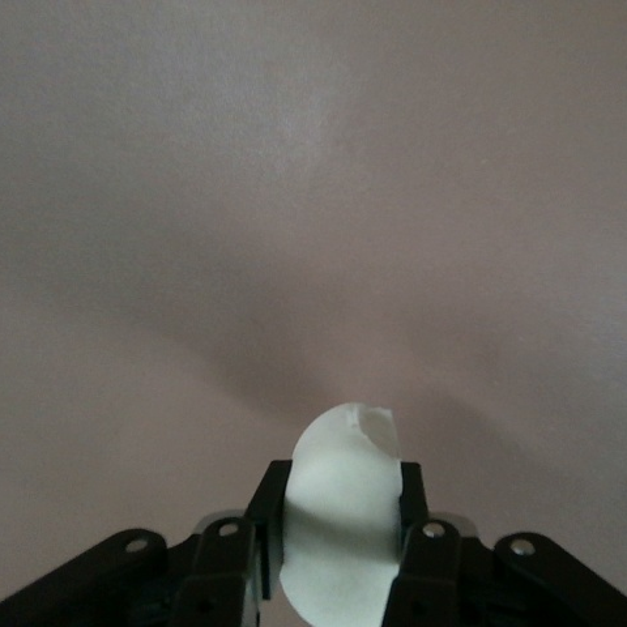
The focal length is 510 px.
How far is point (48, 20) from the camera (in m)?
0.224
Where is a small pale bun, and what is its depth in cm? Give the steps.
Pixel: (341, 504)
Endpoints: (284, 511), (399, 519)
Span in the image = √((399 − 284)² + (519 − 511)²) = 115 px
Actual span ≈ 3.1 cm
Distance from the camera = focal length × actual span / span in the image = 510 × 3.1 / 115 = 13.7 cm
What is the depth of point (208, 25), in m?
0.221
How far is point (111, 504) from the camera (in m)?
0.270
